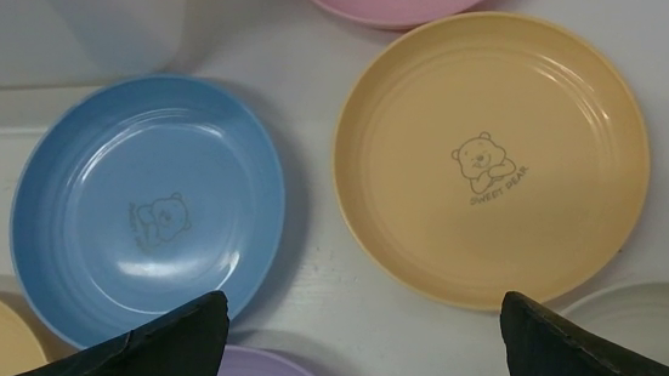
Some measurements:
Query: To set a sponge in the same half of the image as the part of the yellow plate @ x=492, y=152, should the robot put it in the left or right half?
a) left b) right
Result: b
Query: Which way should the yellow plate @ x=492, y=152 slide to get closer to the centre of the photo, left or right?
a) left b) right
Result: a
